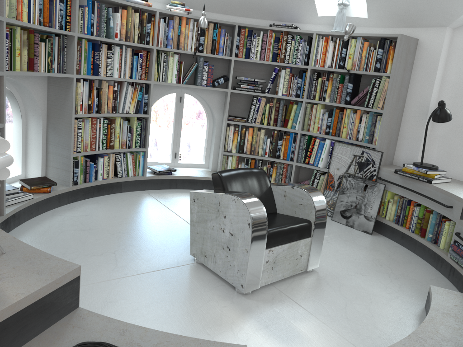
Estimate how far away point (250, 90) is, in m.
4.987
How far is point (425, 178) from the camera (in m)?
3.921
